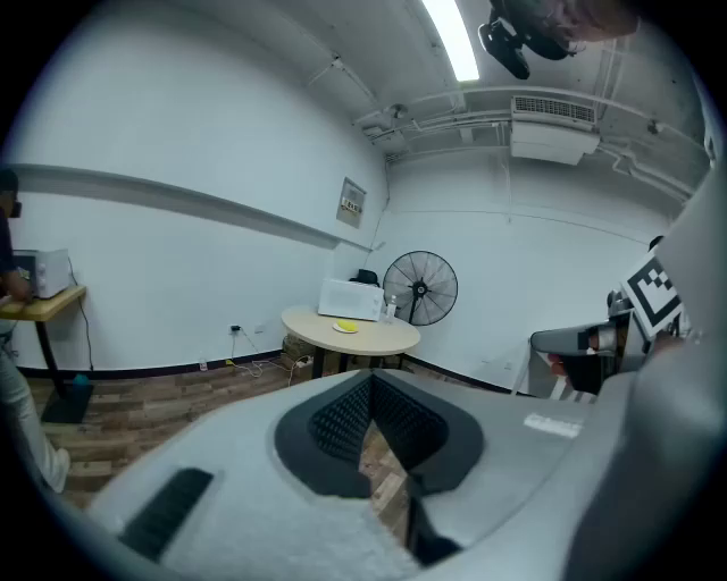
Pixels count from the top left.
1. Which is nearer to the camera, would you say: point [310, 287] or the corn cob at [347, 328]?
corn cob at [347, 328]
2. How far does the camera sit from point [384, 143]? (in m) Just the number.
2.11
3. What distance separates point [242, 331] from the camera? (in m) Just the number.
1.42
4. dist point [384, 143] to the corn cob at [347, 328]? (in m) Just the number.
2.67
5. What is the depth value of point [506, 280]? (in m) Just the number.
1.63
